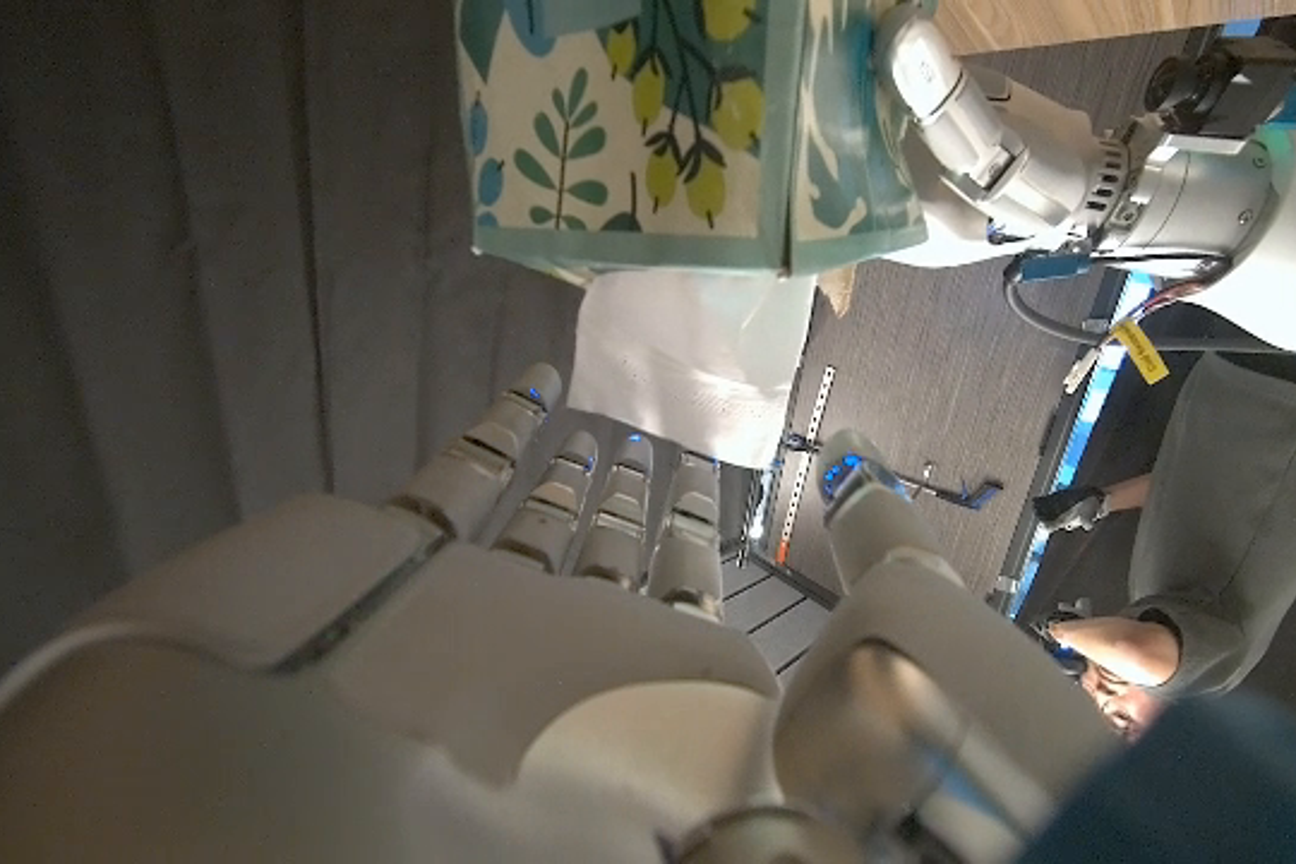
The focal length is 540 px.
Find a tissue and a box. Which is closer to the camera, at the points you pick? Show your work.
Tissue: pixel (685, 361), depth: about 13.7 cm
Box: pixel (656, 121), depth: about 11.0 cm
Compare the depths: 11.0 < 13.7
Answer: box
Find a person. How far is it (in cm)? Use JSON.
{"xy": [1256, 481], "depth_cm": 115.7}
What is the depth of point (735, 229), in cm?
10.5
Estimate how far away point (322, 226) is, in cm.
52.3
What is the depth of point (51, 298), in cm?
41.7
